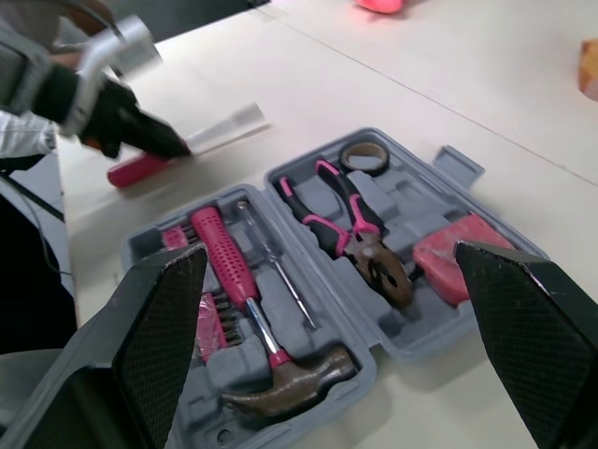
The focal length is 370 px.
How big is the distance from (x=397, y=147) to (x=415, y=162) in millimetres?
26

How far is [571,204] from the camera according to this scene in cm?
27.8

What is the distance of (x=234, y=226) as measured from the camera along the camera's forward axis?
297mm

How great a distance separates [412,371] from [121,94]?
1.074ft

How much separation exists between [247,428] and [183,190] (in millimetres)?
237

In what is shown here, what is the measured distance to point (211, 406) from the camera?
0.20m

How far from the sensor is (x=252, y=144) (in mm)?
393

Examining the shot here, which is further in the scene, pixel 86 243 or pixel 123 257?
pixel 86 243

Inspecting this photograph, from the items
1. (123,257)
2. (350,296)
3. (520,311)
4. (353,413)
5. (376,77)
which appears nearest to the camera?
(520,311)

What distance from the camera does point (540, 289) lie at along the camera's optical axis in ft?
0.22

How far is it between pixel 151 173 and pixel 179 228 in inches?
4.75

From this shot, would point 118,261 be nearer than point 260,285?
No

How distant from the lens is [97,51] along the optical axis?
0.30m

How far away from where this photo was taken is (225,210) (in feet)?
1.01

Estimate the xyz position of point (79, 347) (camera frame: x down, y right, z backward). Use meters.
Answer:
(0.020, -0.036, -0.058)

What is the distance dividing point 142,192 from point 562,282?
372mm

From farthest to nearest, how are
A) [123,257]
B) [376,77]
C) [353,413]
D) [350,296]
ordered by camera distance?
[376,77], [123,257], [350,296], [353,413]

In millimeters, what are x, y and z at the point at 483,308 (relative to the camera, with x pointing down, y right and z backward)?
(20, 44, -88)

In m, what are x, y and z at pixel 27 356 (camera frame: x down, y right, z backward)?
(0.123, -0.256, -0.335)

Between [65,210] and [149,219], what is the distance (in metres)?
0.11

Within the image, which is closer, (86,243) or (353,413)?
(353,413)

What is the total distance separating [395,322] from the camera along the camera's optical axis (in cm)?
22.3

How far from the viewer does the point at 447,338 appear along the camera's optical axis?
0.21 m
